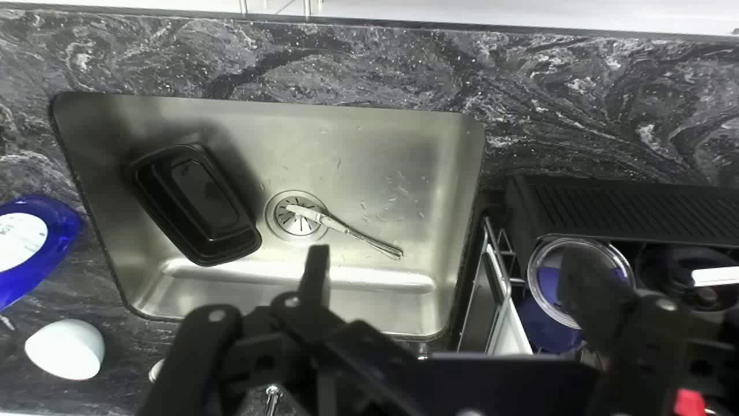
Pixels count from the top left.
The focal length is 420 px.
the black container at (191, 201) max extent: 21.6 cm
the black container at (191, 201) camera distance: 73.5 cm
